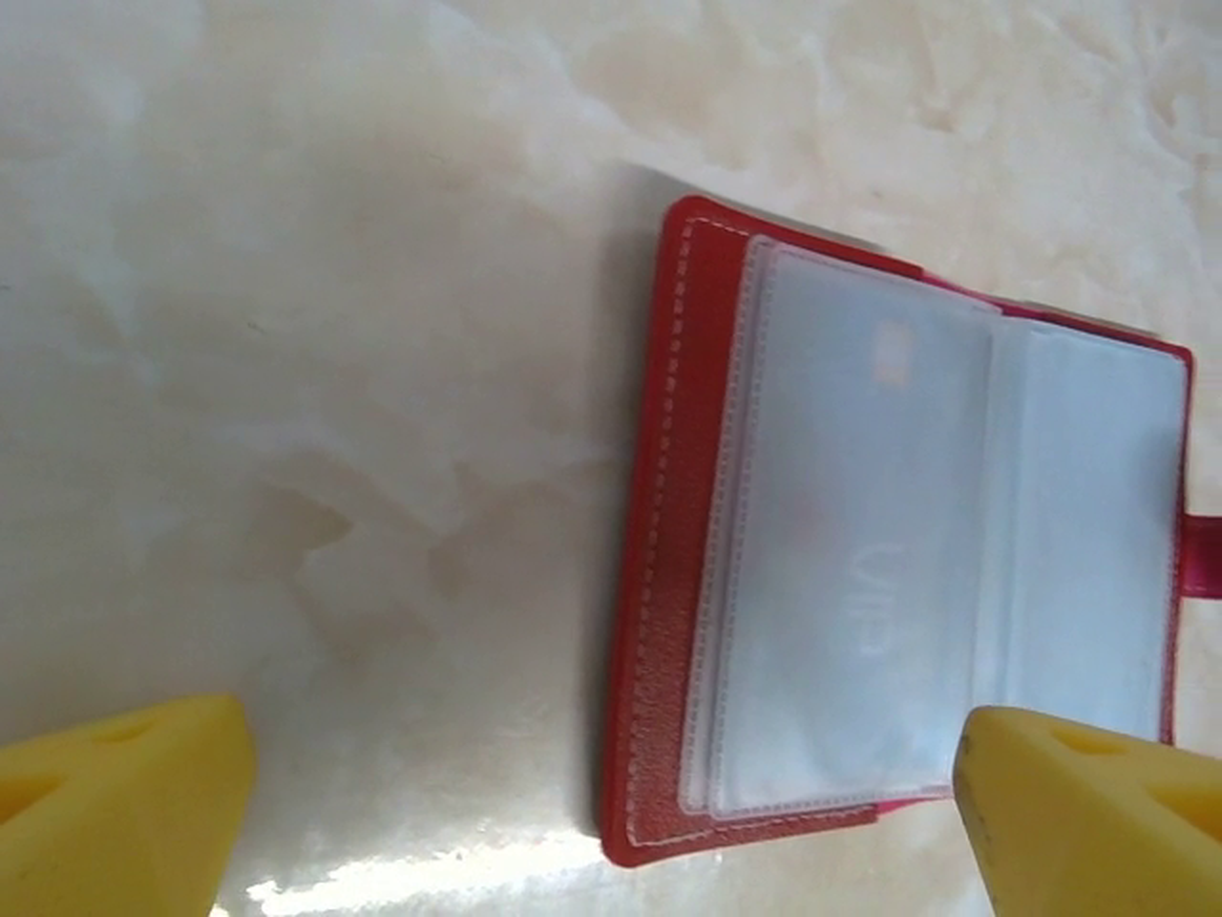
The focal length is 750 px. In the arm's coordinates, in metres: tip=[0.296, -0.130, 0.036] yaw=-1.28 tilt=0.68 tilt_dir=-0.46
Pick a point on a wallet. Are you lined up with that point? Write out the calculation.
Wallet: pixel (905, 514)
Going straight down, the gripper lands at: (529, 692)
Error right in the image ≈ 0.068 m
Error up in the image ≈ 0.026 m
Image right, in the arm's axes = (cos(yaw), sin(yaw)) = (cos(-1.28), sin(-1.28)) = (0.287, -0.958)
Image up, in the arm's axes = (-sin(yaw), cos(yaw)) = (0.958, 0.287)
Move = error right × image right + error up × image up = 0.068 × (0.287, -0.958) + 0.026 × (0.958, 0.287) = (0.044, -0.058) m
Goal = tip + move = (0.296, -0.130) + (0.044, -0.058) = (0.340, -0.188) m
Distance to move = √(0.044² + (-0.058)²) = 0.073 m
Lined up (within 0.02 m)? 0.073 ≥ 0.02, so no
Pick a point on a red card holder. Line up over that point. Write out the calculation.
Red card holder: pixel (646, 826)
Going straight down, the gripper lands at: (529, 692)
Error right in the image ≈ 0.017 m
Error up in the image ≈ -0.022 m
Image right, in the arm's axes = (cos(yaw), sin(yaw)) = (cos(-1.28), sin(-1.28)) = (0.287, -0.958)
Image up, in the arm's axes = (-sin(yaw), cos(yaw)) = (0.958, 0.287)
Move = error right × image right + error up × image up = 0.017 × (0.287, -0.958) + (-0.022) × (0.958, 0.287) = (-0.016, -0.023) m
Goal = tip + move = (0.296, -0.130) + (-0.016, -0.023) = (0.280, -0.153) m
Distance to move = √((-0.016)² + (-0.023)²) = 0.028 m
Lined up before moving (within 0.02 m)? 0.028 ≥ 0.02, so no
